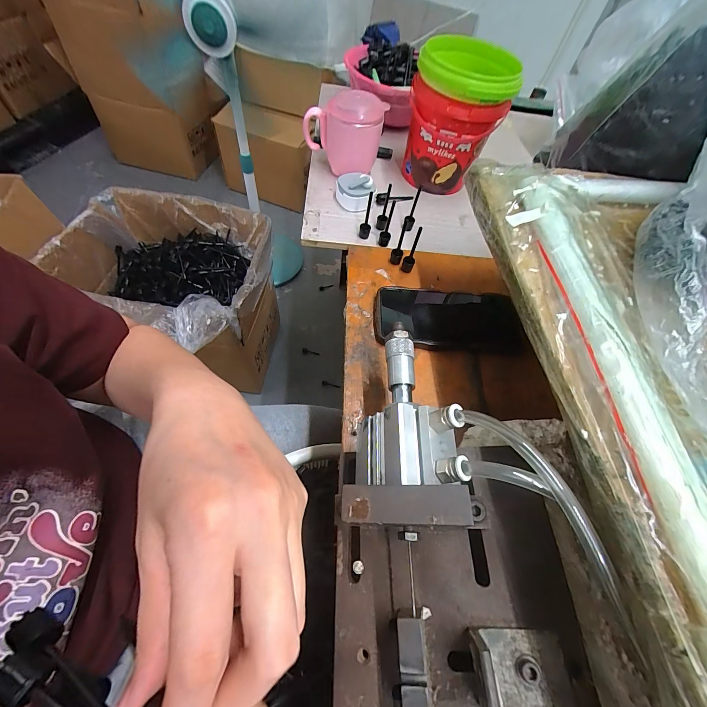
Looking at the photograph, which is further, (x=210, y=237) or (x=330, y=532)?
(x=210, y=237)

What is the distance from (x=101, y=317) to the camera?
247mm

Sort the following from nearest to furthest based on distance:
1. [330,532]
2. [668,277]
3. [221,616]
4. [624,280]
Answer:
[221,616] → [668,277] → [624,280] → [330,532]

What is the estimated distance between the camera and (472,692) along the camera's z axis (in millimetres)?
177

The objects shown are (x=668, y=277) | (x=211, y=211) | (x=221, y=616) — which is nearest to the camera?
(x=221, y=616)

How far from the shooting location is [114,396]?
10.06 inches

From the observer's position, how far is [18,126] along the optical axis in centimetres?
150.9

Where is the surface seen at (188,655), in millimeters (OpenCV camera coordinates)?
(-50, 92, 95)

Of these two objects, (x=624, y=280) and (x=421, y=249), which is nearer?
(x=624, y=280)

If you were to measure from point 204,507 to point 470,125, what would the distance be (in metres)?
0.500

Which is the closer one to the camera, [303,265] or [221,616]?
[221,616]

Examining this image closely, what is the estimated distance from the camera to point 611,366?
17.0cm

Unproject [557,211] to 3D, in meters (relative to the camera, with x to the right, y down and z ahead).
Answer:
(0.158, -0.110, 0.241)

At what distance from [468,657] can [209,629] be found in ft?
0.561

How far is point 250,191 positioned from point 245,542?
1217 mm

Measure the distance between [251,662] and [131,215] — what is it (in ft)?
3.573

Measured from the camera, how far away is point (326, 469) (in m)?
0.452

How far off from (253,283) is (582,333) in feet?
2.115

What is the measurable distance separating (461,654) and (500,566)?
0.179 ft

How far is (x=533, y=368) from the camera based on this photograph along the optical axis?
0.330 meters

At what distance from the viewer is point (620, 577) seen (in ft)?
0.469

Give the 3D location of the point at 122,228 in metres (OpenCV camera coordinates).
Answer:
(-0.636, -0.345, 0.858)

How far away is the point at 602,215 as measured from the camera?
25.9 centimetres
